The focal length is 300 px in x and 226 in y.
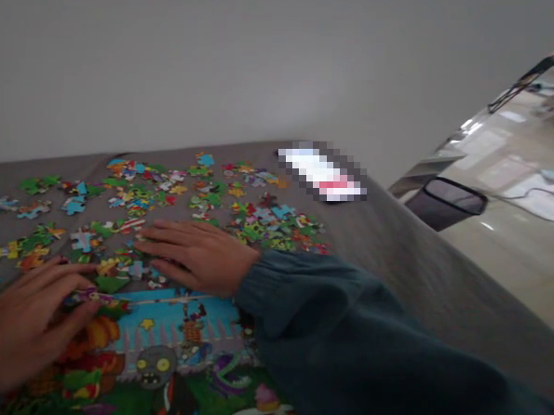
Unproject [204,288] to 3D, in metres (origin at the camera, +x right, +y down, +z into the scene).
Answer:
(-0.071, 0.105, 0.298)

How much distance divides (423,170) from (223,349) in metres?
1.412

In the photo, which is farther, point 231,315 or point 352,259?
point 352,259

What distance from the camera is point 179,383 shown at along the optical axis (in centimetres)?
26.1

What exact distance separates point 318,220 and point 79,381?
354mm

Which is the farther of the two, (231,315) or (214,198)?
(214,198)

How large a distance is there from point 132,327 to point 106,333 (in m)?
0.024

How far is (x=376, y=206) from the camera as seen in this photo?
0.524 m

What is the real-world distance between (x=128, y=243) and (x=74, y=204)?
3.99 inches

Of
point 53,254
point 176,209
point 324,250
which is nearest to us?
point 53,254

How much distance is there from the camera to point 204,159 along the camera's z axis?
474mm

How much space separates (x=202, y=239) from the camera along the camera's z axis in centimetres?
32.0

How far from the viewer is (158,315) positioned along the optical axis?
0.955ft

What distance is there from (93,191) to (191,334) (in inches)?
9.96

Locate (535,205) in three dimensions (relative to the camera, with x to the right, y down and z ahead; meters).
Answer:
(1.586, -0.050, 2.477)

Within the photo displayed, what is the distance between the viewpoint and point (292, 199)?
474mm

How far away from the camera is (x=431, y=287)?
0.439 meters

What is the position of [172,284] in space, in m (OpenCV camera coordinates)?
(-0.111, 0.110, 0.317)

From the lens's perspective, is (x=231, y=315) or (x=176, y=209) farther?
(x=176, y=209)

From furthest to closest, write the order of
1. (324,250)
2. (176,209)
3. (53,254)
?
(324,250)
(176,209)
(53,254)

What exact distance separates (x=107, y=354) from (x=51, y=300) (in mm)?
86

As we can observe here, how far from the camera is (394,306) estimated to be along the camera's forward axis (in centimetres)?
36.0

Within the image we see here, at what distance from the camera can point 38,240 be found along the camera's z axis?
0.933 ft
